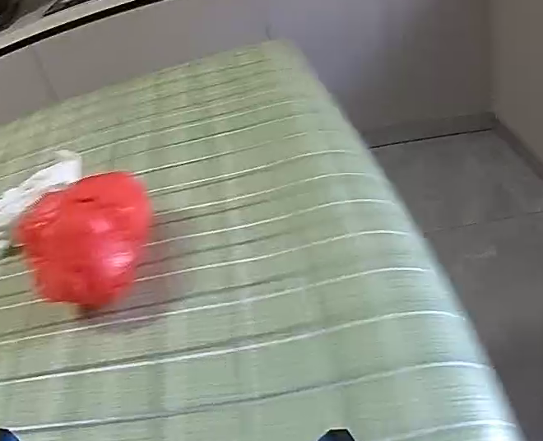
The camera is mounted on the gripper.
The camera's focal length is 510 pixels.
1. Pick the nearer of the spot at [419, 17] and the spot at [251, 339].
The spot at [251, 339] is the nearer one.
2. Pick the nearer of the spot at [457, 154] and the spot at [516, 52].
The spot at [516, 52] is the nearer one.
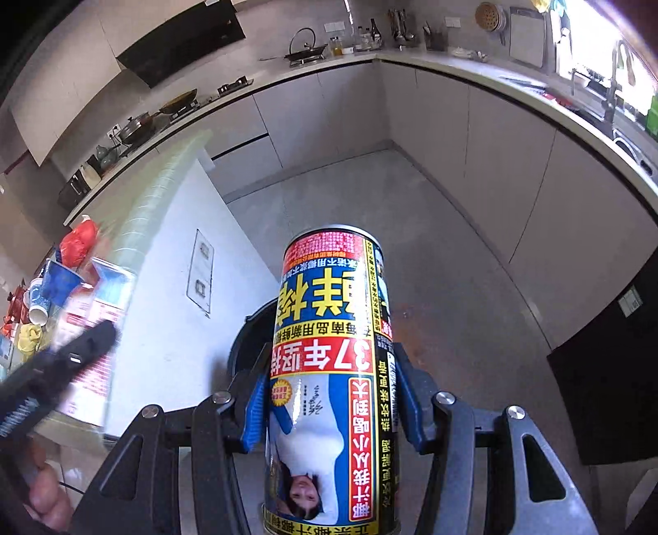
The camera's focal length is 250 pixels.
3. Pick the nearer of the spot at [319, 88] and the spot at [494, 103].
The spot at [494, 103] is the nearer one.
4. Pick the nearer of the spot at [201, 213] and the spot at [123, 331].
The spot at [123, 331] is the nearer one.
